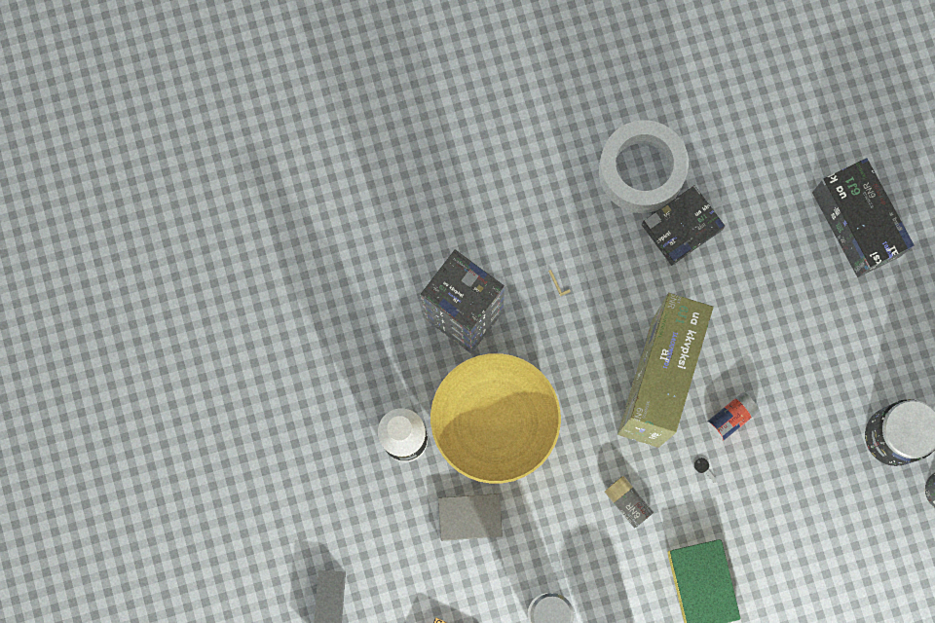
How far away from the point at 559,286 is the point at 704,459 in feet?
0.966

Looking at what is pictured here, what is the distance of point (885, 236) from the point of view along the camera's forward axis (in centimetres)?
222.2

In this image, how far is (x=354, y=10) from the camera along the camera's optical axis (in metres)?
2.360

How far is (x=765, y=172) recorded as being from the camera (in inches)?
91.22

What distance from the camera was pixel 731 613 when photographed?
2.187 metres

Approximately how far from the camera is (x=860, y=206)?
7.310 feet

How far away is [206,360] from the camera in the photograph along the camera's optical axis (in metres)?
2.285

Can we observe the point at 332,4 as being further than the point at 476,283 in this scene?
Yes

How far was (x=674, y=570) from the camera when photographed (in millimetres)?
2199

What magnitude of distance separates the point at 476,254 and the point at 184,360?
1.340 ft

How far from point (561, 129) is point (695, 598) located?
640 mm

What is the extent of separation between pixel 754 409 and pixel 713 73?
1.505 feet

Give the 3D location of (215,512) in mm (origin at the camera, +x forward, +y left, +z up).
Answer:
(2253, 325, -260)

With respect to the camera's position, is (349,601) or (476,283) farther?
(349,601)

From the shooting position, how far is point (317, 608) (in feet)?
7.230

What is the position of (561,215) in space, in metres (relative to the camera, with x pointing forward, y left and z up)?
(2.311, -0.125, 0.127)
